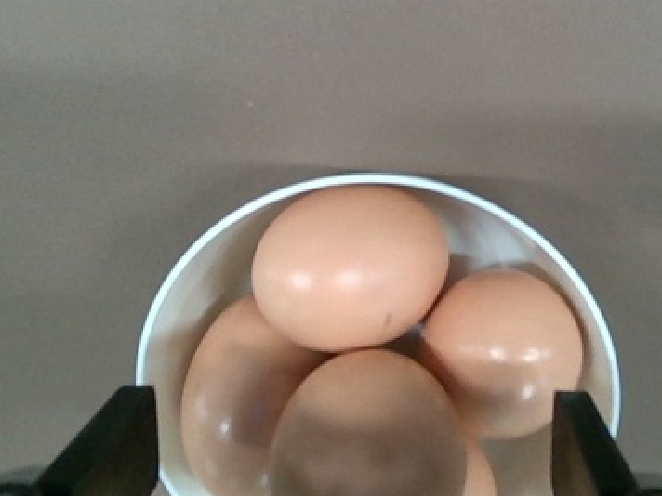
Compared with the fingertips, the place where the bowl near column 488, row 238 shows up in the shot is higher.
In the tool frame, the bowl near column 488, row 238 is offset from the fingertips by 0.032m to the right, 0.032m up and 0.032m forward.
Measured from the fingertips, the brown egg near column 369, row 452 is 0.015m away.
